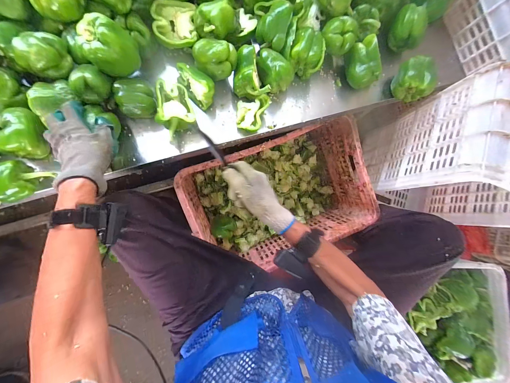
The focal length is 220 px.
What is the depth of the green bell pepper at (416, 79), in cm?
53.6
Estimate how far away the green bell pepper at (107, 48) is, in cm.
39.6
